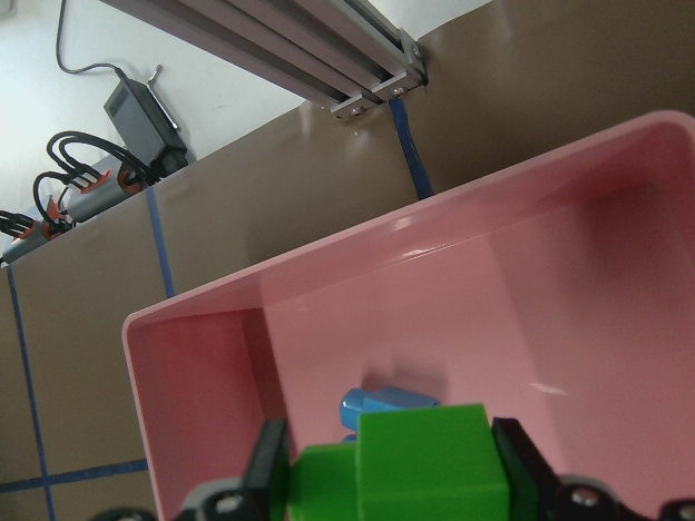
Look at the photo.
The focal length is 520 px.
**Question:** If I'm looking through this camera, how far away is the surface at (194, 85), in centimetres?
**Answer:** 53.1 centimetres

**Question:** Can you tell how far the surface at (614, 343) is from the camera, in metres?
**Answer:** 0.280 metres

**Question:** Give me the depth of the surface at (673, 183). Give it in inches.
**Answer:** 9.9 inches

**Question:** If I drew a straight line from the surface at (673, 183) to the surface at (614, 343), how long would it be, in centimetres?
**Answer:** 8.9 centimetres

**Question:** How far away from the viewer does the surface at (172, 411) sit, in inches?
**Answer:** 13.1 inches

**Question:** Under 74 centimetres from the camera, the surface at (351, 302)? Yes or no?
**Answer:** Yes

